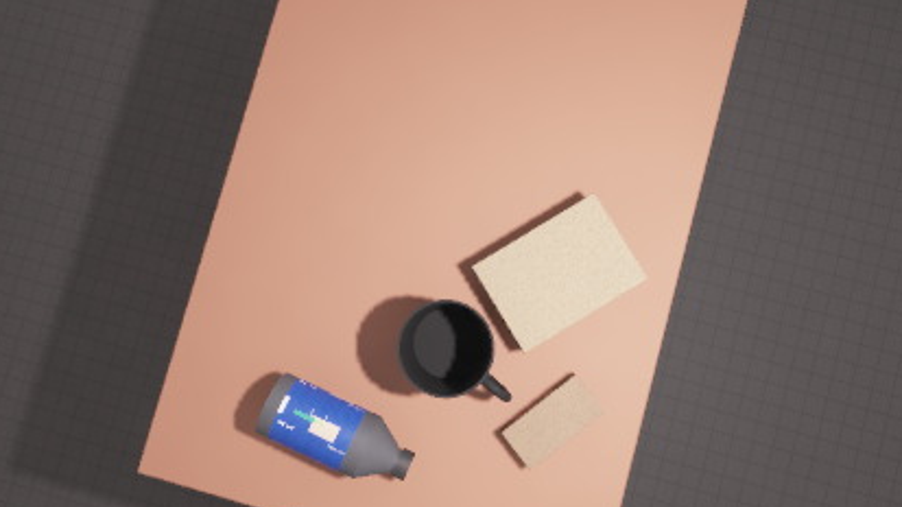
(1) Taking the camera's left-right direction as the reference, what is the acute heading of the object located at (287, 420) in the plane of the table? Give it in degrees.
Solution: 24
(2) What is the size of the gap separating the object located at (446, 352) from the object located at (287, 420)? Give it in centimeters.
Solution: 5.7
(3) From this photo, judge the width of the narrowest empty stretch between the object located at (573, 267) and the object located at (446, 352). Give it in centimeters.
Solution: 1.8
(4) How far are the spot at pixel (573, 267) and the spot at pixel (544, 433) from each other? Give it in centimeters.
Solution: 17.2
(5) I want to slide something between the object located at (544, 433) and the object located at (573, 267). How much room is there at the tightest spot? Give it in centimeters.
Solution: 4.7
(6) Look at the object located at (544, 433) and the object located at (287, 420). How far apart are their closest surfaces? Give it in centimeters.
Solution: 9.0
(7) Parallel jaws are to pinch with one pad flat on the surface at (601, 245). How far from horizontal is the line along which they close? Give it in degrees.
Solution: 90
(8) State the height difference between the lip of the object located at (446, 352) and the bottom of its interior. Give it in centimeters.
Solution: 10.0
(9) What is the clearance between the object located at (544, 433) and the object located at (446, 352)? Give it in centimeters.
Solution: 3.0
